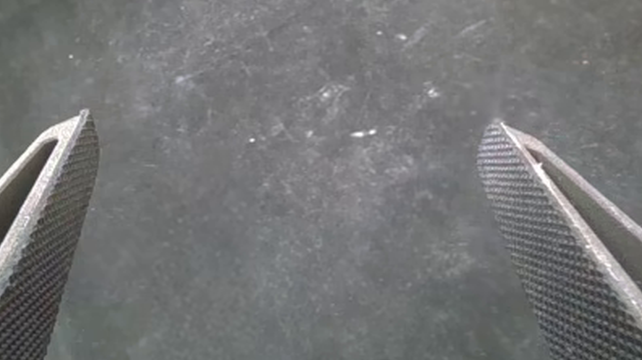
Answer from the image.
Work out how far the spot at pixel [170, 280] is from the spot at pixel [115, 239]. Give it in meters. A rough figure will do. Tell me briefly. 0.04 m or so.
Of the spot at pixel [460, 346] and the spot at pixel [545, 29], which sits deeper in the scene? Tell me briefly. I'd go with the spot at pixel [545, 29].
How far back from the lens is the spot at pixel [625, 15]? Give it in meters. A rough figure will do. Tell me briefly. The spot at pixel [625, 15] sits about 0.25 m away.
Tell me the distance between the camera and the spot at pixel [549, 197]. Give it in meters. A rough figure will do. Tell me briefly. That's 0.11 m.
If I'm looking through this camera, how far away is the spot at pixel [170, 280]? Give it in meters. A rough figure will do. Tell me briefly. Maybe 0.24 m.
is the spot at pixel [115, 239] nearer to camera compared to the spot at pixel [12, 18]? Yes.
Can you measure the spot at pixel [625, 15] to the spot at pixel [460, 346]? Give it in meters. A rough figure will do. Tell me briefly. Straight line: 0.17 m.
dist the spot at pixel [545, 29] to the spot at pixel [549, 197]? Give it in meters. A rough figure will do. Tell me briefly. About 0.18 m, straight-line.
